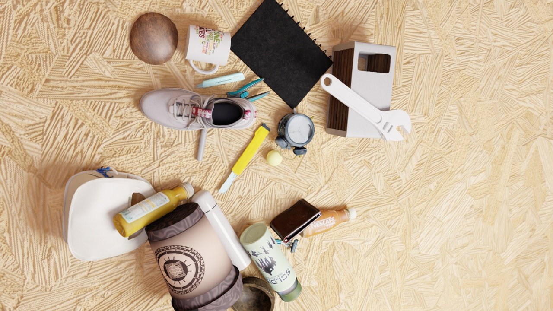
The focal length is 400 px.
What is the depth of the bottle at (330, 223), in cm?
107.2
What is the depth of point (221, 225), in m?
0.957
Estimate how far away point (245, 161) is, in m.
0.982
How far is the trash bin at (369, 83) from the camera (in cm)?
101.1
